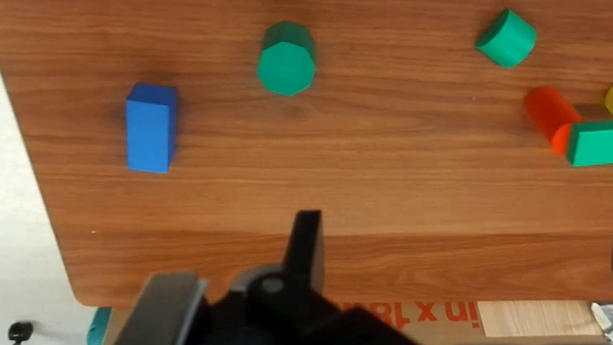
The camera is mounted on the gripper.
[INFO] pixel of the green cylinder: 286,71
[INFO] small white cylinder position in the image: not found
[INFO] blue block position in the image: 149,137
[INFO] lens-to-wooden table seen at 380,189 distance: 48.1 cm
